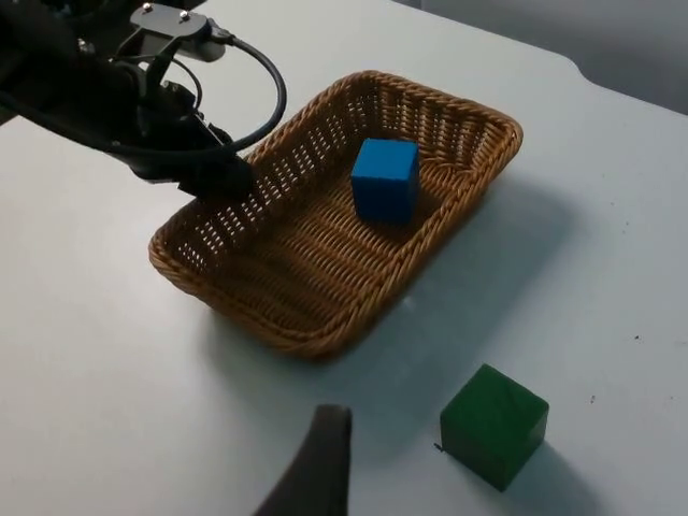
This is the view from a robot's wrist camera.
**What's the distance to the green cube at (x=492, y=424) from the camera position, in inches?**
roughly 15.9 inches

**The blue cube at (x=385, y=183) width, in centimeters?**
roughly 5.8 centimeters

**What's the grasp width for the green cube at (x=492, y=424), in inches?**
roughly 2.4 inches

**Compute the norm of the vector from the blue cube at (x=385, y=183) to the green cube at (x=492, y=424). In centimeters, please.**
roughly 22.7 centimeters

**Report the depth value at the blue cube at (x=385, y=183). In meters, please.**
roughly 0.545 meters

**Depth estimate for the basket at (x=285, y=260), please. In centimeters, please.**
roughly 57.4 centimeters

